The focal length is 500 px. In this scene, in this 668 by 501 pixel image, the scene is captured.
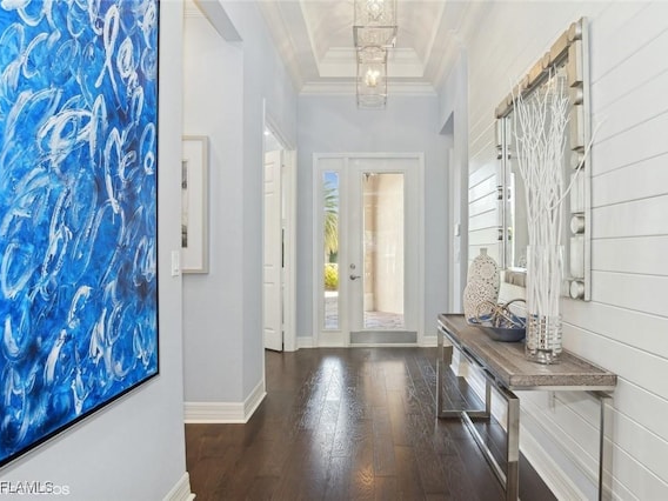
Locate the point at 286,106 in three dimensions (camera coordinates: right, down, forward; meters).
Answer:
(-0.49, -1.49, 5.18)

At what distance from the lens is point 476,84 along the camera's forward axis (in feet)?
13.0

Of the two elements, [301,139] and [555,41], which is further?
[301,139]

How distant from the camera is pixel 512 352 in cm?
220

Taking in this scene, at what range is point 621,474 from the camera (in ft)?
5.81

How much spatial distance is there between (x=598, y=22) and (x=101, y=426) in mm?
2333

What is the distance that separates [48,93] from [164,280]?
96 cm

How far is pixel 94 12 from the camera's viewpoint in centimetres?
152

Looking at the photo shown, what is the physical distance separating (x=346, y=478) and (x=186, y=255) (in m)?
1.75

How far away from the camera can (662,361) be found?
1.51 m

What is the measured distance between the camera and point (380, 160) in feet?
19.5

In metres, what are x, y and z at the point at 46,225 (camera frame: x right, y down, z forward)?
(-0.74, -0.06, 1.30)

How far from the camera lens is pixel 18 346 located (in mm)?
1204

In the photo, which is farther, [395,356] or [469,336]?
[395,356]

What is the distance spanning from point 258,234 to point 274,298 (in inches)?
68.9

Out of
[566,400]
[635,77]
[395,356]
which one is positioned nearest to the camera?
[635,77]

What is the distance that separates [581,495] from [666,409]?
2.58 ft

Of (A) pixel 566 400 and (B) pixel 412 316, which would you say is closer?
(A) pixel 566 400

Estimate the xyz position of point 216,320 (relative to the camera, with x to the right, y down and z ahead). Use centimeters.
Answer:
(-79, 47, 339)

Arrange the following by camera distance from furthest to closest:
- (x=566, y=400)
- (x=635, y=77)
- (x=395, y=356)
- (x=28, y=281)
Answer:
(x=395, y=356)
(x=566, y=400)
(x=635, y=77)
(x=28, y=281)

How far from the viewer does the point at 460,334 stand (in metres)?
2.69

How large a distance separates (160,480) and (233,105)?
2.31 metres

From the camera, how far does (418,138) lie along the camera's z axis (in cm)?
588
